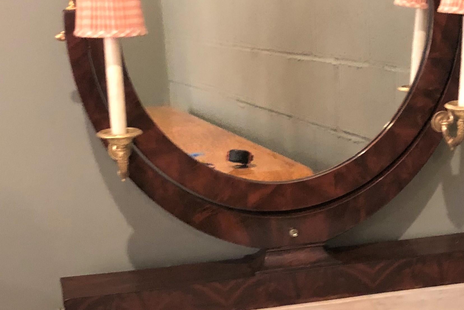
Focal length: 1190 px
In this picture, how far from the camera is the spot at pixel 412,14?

184 centimeters.

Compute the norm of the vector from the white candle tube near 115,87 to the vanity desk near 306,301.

46 centimeters.

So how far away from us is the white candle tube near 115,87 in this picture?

168 centimeters.

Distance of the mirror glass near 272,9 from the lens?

178 centimeters.

